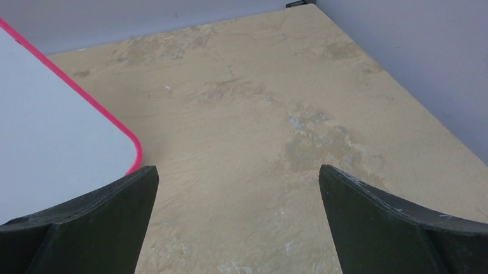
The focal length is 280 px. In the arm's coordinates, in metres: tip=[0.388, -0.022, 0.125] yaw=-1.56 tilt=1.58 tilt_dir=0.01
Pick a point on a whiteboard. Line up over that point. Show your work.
Whiteboard: pixel (51, 148)
Where the gripper would land: (248, 249)
Offset right in the picture: about -0.166 m
Offset up in the picture: about 0.066 m
Picture right, in the arm's axes = (cos(yaw), sin(yaw)) = (cos(-1.56), sin(-1.56)) = (0.011, -1.000)
Picture up, in the arm's axes = (-sin(yaw), cos(yaw)) = (1.000, 0.011)
Move = offset right * picture right + offset up * picture up = -0.166 * (0.011, -1.000) + 0.066 * (1.000, 0.011) = (0.064, 0.167) m
New position = tip + move = (0.388, -0.022) + (0.064, 0.167) = (0.452, 0.145) m
Length of the move = sqrt(0.064^2 + 0.167^2) = 0.179 m
Lined up to begin with (within 0.02 m)? 0.179 >= 0.02, so no
